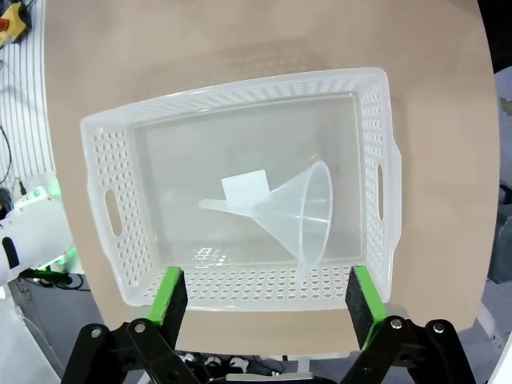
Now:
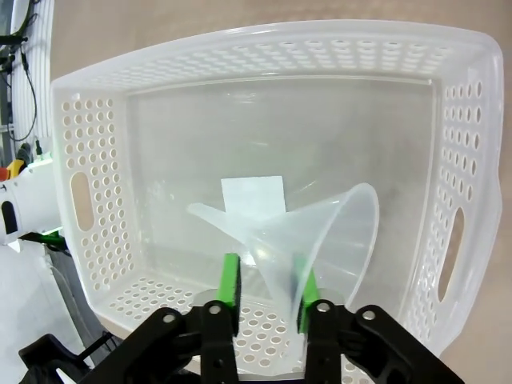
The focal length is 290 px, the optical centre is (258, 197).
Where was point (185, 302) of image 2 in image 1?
[204, 278]
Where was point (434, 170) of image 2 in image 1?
[361, 148]
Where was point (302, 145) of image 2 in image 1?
[274, 146]
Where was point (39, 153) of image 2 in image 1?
[24, 193]
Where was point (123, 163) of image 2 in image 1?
[136, 181]
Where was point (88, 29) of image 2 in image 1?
[87, 75]
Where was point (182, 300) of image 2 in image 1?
[202, 278]
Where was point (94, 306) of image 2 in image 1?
[128, 300]
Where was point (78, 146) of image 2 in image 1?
[106, 168]
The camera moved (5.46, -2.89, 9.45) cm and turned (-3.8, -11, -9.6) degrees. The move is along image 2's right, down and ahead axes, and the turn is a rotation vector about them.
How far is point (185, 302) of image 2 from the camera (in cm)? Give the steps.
Match in image 1: (204, 278)
Lens distortion: too large to triangulate
Depth by eye: about 25.4 cm
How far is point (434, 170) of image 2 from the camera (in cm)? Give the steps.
Match in image 1: (361, 148)
Lens distortion: too large to triangulate
Depth by eye: about 16.9 cm
